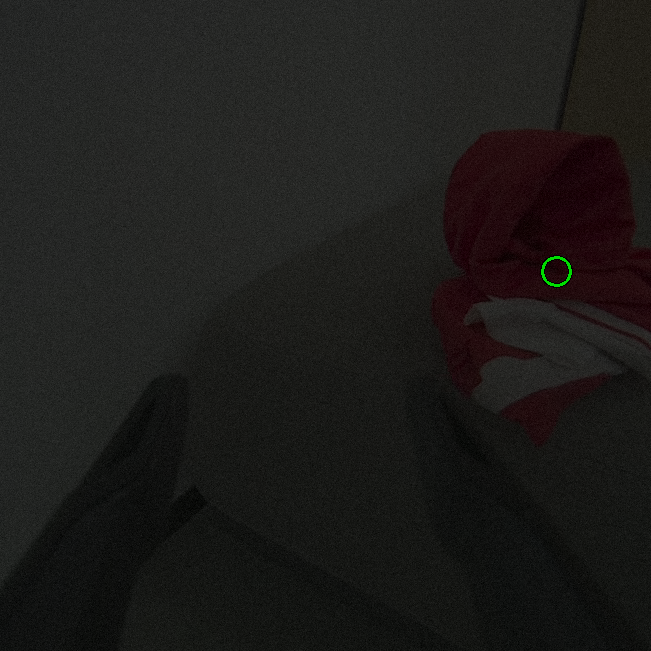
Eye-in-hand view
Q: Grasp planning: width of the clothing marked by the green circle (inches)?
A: 6.2
